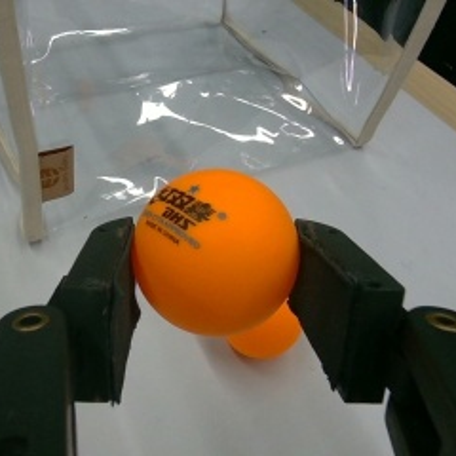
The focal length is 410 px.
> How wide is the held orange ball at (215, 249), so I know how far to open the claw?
~1.2 inches
